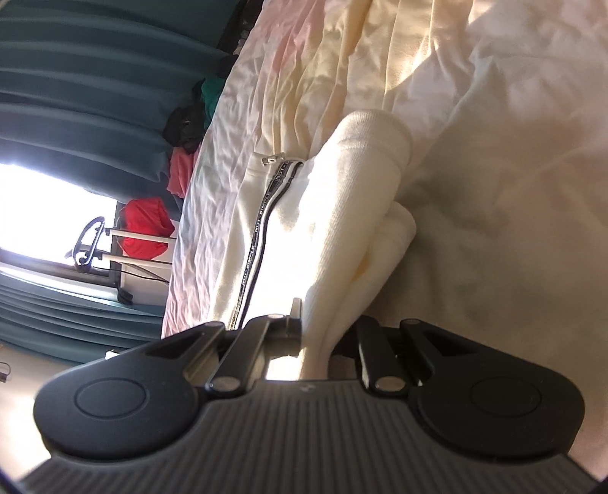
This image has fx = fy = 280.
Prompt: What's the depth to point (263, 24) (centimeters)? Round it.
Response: 43 cm

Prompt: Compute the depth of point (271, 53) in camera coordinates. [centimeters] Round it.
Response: 36 cm

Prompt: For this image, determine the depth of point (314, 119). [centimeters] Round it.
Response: 25 cm

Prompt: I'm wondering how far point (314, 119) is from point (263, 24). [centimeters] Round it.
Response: 38 cm

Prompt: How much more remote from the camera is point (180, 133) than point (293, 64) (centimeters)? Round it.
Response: 90 cm

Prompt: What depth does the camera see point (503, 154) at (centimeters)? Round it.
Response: 10 cm

